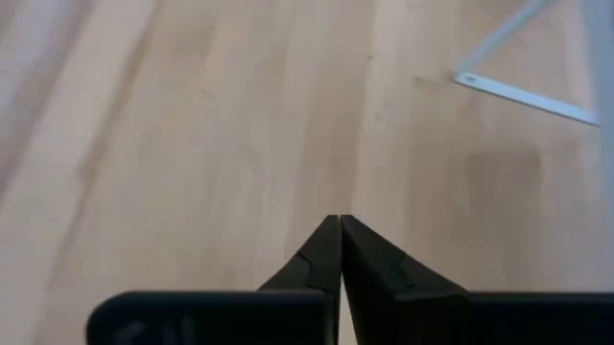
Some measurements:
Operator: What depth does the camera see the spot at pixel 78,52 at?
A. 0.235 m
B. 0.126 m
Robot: A. 0.235 m
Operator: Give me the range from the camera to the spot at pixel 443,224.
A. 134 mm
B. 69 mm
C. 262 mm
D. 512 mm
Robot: C. 262 mm
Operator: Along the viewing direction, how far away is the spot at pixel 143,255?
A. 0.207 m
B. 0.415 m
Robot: A. 0.207 m
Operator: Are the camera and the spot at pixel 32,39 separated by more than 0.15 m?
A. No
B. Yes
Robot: B. Yes
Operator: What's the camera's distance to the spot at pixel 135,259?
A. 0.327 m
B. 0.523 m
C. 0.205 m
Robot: C. 0.205 m
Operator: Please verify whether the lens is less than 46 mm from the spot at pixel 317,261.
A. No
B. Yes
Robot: A. No
